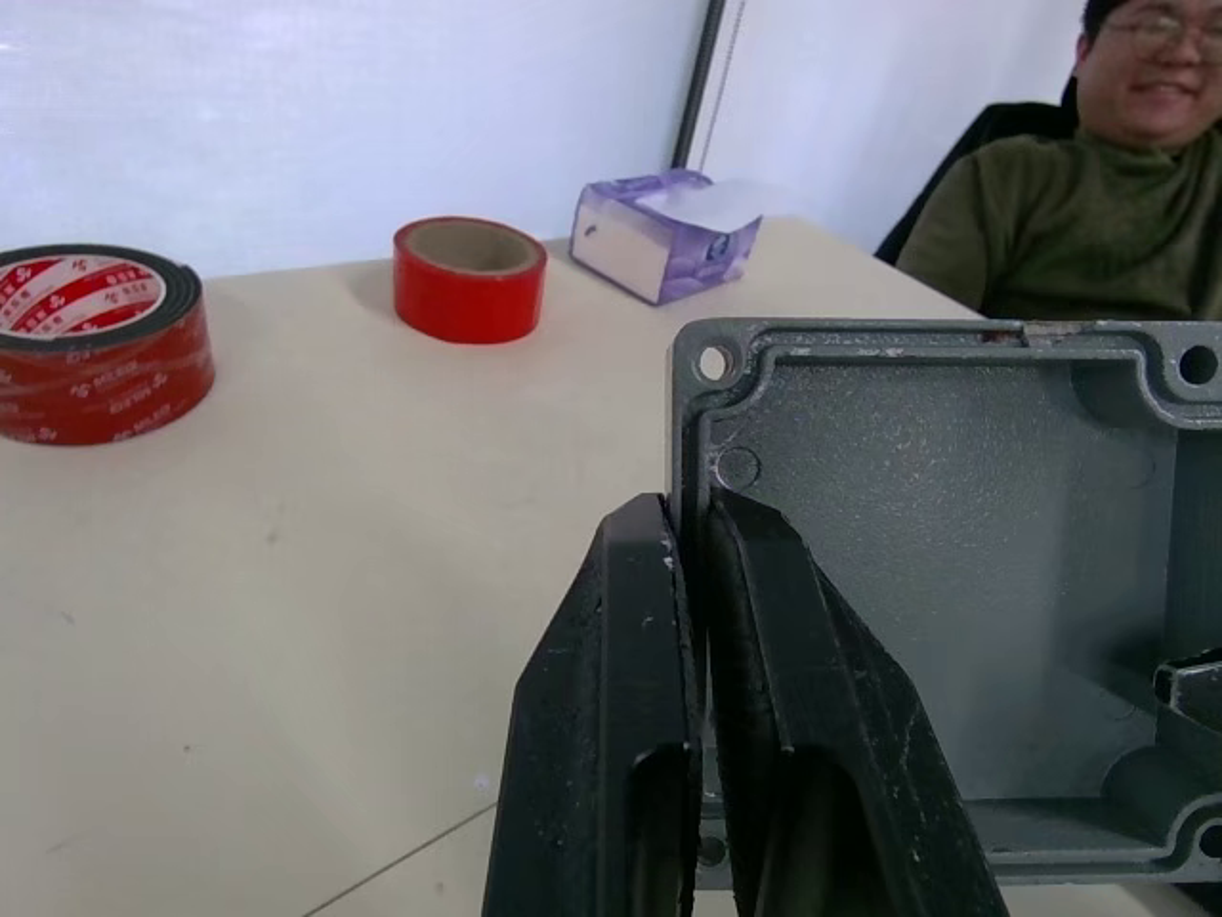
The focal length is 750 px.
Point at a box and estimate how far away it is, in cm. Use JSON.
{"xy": [673, 234], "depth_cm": 54.0}
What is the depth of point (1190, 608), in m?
0.104
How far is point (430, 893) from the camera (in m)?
0.220
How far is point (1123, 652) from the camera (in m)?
0.108
